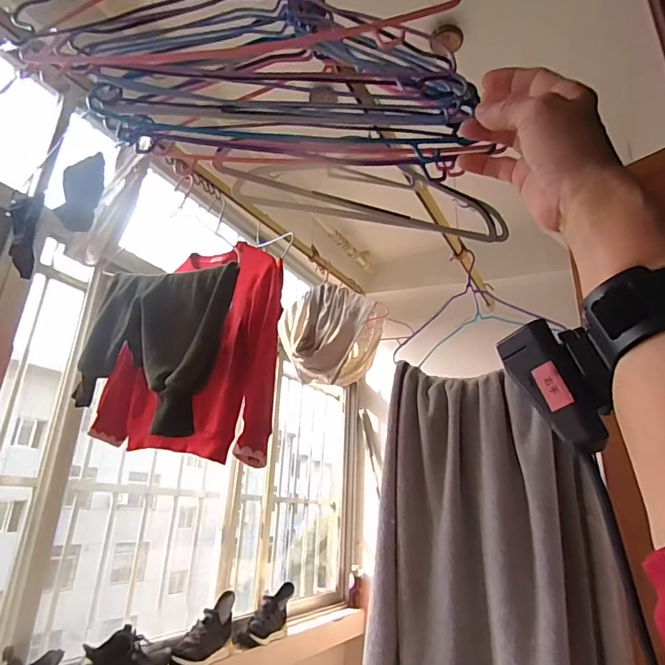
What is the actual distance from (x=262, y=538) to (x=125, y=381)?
3.461 ft

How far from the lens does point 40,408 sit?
126.5cm

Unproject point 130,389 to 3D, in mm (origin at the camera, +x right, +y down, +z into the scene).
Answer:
(-434, 123, 994)

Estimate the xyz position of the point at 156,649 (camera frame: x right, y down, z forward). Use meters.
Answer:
(-0.478, 0.860, 1.255)

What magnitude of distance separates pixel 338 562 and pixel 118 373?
170.5cm

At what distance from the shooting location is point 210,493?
1.66 meters

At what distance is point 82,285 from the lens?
4.671ft

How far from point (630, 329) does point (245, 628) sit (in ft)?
5.49

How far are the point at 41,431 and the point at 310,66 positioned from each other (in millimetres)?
1195

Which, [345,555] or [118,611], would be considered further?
[345,555]

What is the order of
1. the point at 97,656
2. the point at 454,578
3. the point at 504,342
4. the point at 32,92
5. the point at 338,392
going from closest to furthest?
1. the point at 504,342
2. the point at 454,578
3. the point at 97,656
4. the point at 32,92
5. the point at 338,392

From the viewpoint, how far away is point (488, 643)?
2.791ft

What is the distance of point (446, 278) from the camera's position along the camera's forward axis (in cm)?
233.2

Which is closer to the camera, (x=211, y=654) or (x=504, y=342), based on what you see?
(x=504, y=342)

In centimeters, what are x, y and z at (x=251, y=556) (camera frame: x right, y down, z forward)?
(-30.2, 83.6, 173.1)

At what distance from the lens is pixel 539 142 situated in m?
0.27

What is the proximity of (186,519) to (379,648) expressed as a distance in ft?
2.98

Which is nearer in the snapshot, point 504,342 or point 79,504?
point 504,342

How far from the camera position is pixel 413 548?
95.6cm

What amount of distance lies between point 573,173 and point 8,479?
1.42m

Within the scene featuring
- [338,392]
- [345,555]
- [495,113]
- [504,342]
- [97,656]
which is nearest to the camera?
[504,342]

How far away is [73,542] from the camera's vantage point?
130.2cm

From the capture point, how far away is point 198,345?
72.8 centimetres
